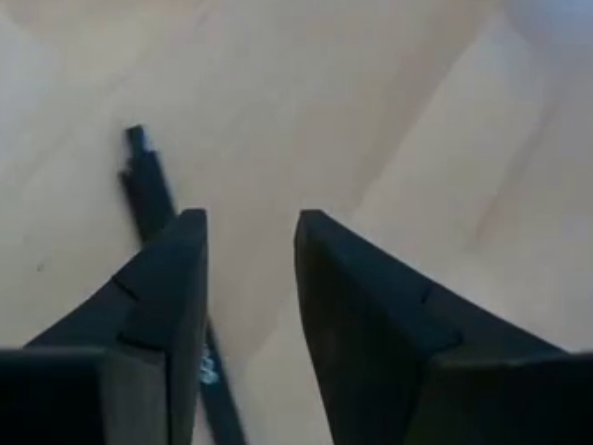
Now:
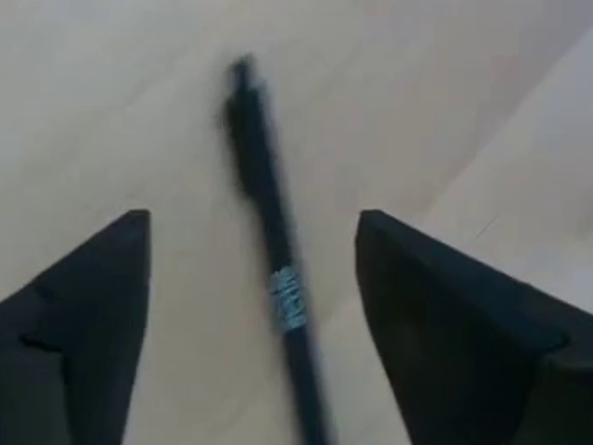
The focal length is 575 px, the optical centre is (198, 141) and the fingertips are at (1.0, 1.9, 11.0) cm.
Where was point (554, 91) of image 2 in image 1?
[432, 123]
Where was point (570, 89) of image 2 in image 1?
[446, 120]
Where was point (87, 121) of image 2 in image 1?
out of view
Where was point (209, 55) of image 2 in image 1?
[103, 124]
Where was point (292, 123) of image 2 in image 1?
[188, 185]
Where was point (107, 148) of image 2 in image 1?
[9, 224]
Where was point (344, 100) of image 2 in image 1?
[237, 153]
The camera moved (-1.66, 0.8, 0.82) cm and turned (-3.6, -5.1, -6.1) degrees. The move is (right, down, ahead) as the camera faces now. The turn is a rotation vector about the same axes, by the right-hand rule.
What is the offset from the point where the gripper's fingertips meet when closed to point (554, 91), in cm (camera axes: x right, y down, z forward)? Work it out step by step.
Same point in image 1: (432, 123)
Lens distortion: small
Corrected for the turn = (432, 123) rotated by (3.6, 5.1, 6.1) degrees = (497, 114)
Disparity in x = 497 − 554 = -57 px
Pixels from centre = 497 − 198 = 299 px
Depth = (focal length × move right − pixels from centre × move ahead) / disparity = (575 × (-1.66) − 299 × 0.82) / (-57) = (-954.5 − 245.18) / (-57) = -1199.68 / (-57) = 21.0 cm
Right of the camera ≈ 13.1 cm
Down from the camera ≈ -1.9 cm
Offset = (right, down, depth) − fingertips = (13.1, -1.9, 21.0) − (1.0, 1.9, 11.0) = (12.1, -3.8, 10.0) cm
Would closing now pinch that exact spot? no
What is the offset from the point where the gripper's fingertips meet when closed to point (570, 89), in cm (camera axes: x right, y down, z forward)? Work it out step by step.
Same point in image 1: (446, 120)
Lens distortion: small
Corrected for the turn = (446, 120) rotated by (3.6, 5.1, 6.1) degrees = (513, 113)
Disparity in x = 513 − 570 = -57 px
Pixels from centre = 513 − 198 = 315 px
Depth = (focal length × move right − pixels from centre × move ahead) / disparity = (575 × (-1.66) − 315 × 0.82) / (-57) = (-954.5 − 258.3) / (-57) = -1212.8 / (-57) = 21.3 cm
Right of the camera ≈ 14.0 cm
Down from the camera ≈ -2.0 cm
Offset = (right, down, depth) − fingertips = (14.0, -2.0, 21.3) − (1.0, 1.9, 11.0) = (13.0, -3.9, 10.3) cm
Would closing now pinch that exact spot? no
